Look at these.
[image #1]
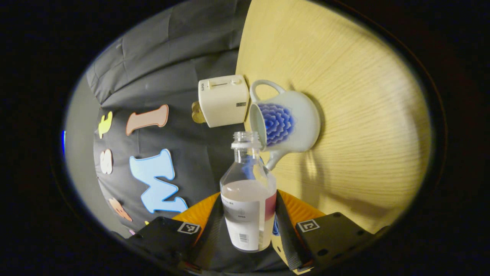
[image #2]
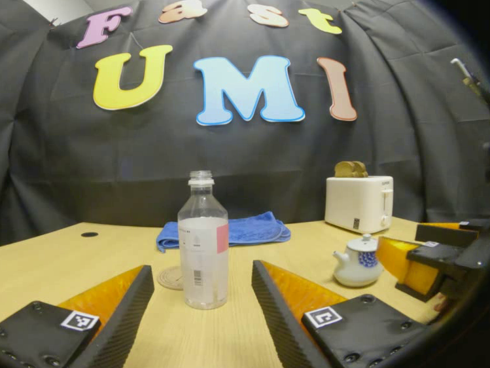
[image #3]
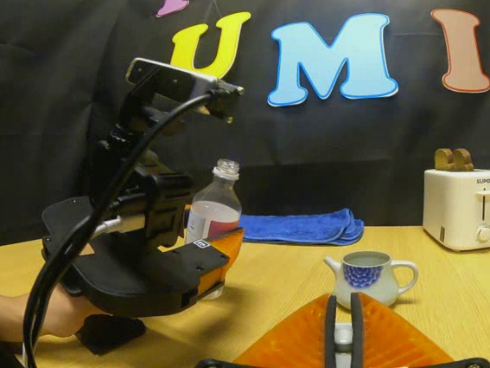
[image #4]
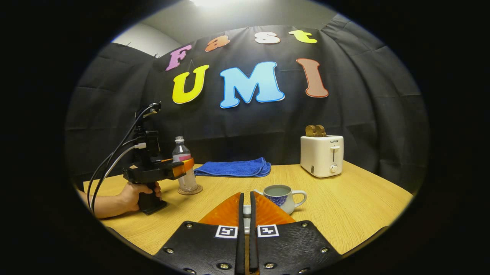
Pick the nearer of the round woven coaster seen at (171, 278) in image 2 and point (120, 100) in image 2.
the round woven coaster seen at (171, 278) in image 2
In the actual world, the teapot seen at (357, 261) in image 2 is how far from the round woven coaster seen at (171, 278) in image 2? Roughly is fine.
13 in
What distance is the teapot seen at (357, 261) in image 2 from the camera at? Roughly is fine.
11 in
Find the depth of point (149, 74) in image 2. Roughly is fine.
26 in
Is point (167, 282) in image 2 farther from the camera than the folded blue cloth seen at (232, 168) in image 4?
no
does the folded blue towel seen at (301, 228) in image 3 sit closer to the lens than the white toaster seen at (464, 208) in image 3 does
no
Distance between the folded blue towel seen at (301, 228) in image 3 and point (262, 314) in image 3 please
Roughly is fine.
13 in
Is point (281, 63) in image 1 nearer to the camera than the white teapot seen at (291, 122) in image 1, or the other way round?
the white teapot seen at (291, 122) in image 1
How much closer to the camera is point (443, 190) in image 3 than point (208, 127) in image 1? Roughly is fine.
7 in
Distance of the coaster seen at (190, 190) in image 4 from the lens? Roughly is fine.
13 in
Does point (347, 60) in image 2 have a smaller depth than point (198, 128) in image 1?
no
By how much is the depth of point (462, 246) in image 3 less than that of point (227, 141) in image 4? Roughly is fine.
12 in
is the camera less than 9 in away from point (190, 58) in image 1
no
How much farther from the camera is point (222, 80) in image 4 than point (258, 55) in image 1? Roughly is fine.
17 in
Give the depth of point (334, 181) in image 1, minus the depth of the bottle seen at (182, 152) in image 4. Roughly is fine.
-9 in
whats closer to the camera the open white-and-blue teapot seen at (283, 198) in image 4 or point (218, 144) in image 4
the open white-and-blue teapot seen at (283, 198) in image 4
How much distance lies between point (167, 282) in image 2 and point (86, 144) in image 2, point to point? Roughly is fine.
26 in
